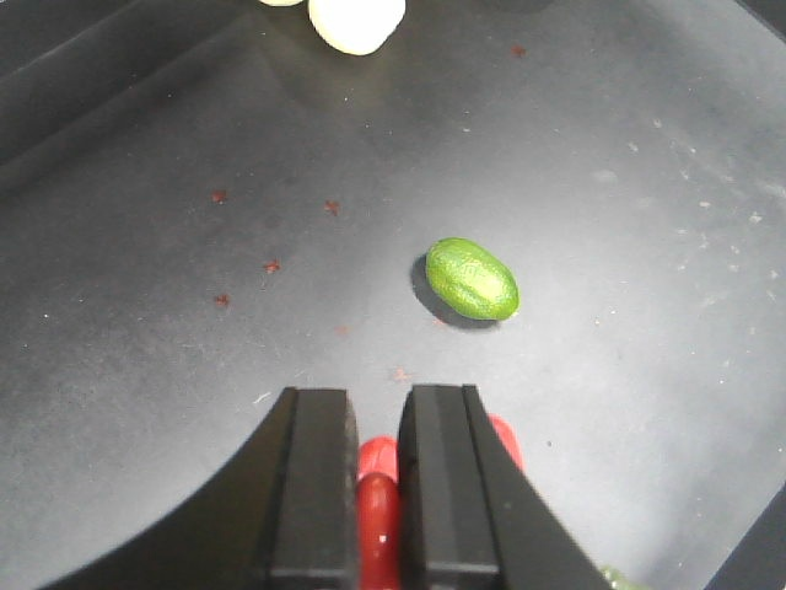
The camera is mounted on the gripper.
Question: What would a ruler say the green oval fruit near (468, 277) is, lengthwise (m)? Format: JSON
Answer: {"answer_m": 0.081}

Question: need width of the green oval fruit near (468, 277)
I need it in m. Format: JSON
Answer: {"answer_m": 0.051}

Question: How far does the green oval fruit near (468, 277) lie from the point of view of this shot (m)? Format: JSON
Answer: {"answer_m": 0.463}

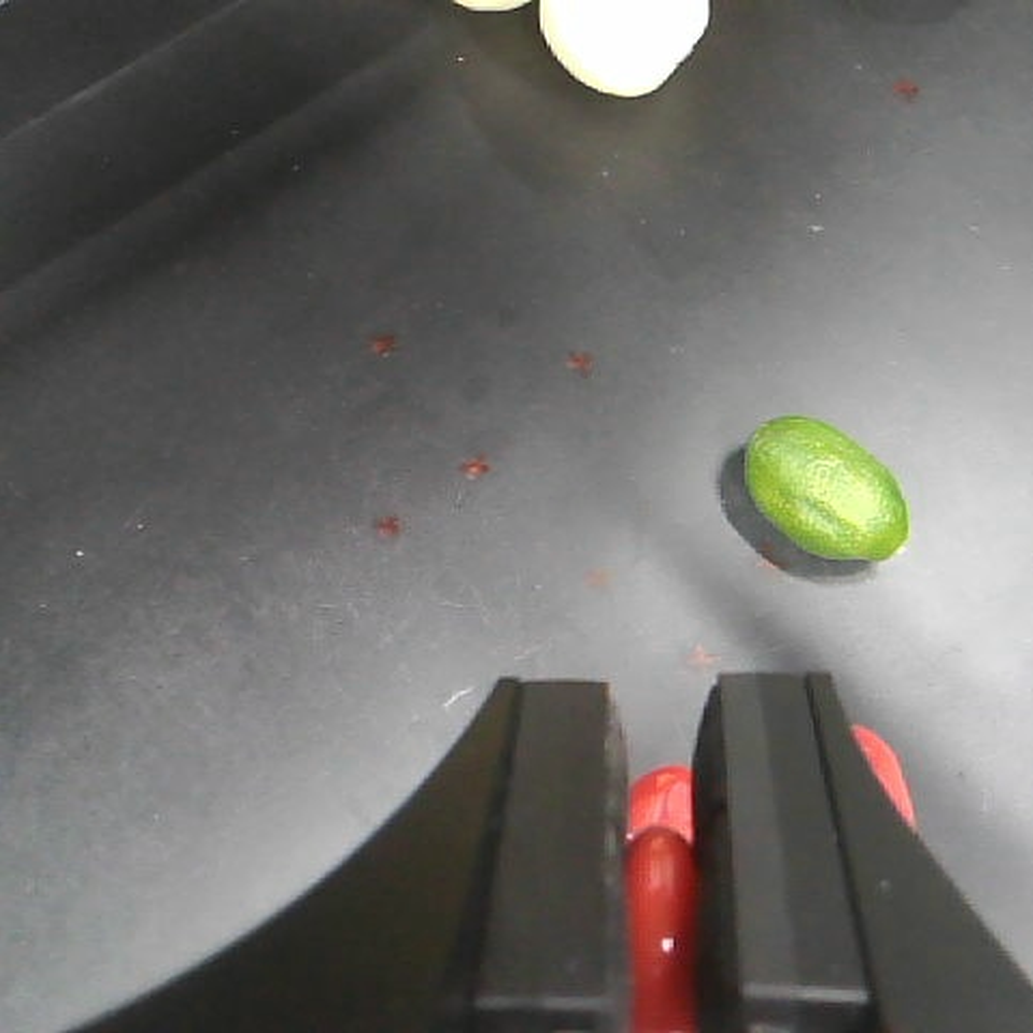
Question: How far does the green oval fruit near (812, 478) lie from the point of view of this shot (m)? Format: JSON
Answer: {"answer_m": 0.463}

